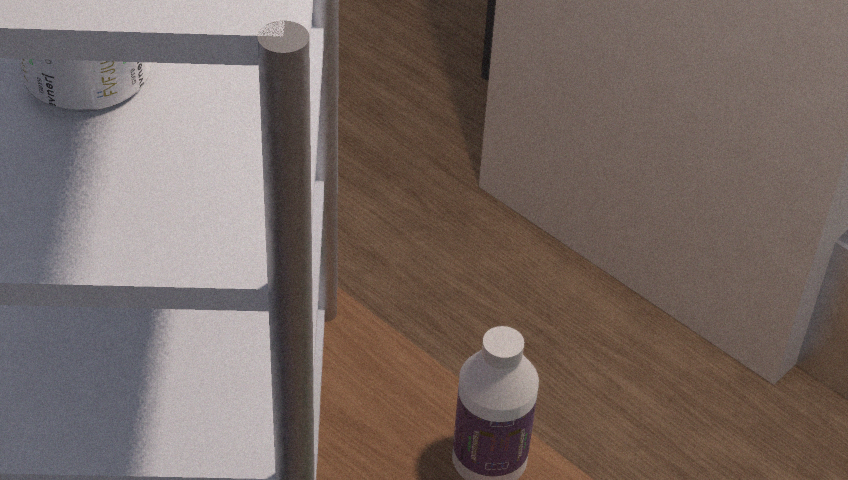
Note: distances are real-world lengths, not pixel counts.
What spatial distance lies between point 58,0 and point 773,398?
1.93 metres

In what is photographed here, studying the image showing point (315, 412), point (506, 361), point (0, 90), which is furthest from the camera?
point (315, 412)

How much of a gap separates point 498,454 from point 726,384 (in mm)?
1303

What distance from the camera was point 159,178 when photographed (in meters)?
0.77

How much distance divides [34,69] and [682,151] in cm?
161.0

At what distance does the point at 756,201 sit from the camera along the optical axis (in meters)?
2.24

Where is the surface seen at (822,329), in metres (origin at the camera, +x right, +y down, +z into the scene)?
(0.601, 0.135, 2.360)

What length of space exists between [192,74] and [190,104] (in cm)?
2.4

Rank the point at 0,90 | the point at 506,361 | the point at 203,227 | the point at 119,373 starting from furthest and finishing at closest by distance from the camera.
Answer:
the point at 506,361 → the point at 119,373 → the point at 0,90 → the point at 203,227

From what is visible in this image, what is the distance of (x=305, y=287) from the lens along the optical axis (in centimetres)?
71.2

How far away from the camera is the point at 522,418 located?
3.794 feet

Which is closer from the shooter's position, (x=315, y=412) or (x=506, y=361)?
(x=506, y=361)

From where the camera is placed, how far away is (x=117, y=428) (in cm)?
84.7

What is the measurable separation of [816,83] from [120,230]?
1.47 m

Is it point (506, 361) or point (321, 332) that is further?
point (321, 332)

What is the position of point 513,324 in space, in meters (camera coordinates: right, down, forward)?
(0.142, 0.134, 2.481)

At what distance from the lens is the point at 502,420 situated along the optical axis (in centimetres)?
114.9

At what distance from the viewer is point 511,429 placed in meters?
1.16

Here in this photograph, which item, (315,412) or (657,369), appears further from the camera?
(657,369)

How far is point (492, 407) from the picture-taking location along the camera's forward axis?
3.740ft

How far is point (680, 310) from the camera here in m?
2.48

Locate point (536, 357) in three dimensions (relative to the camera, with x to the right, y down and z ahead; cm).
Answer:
(17.5, 18.3, 243.5)

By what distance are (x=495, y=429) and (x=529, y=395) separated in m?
0.04
